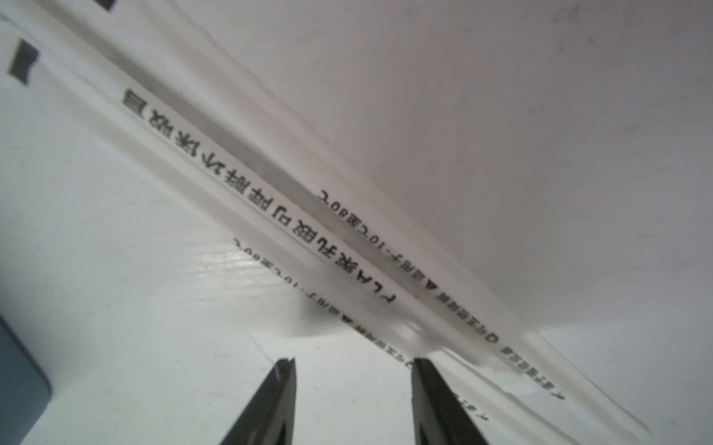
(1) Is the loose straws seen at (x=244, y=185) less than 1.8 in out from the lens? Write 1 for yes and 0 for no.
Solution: 0
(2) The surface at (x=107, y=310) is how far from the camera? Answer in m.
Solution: 0.10 m
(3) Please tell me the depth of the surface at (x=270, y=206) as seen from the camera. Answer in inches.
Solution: 3 in
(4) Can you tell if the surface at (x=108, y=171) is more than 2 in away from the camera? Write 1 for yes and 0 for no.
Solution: 1
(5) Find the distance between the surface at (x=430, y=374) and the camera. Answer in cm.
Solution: 9 cm
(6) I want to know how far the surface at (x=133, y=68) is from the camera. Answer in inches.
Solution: 3 in
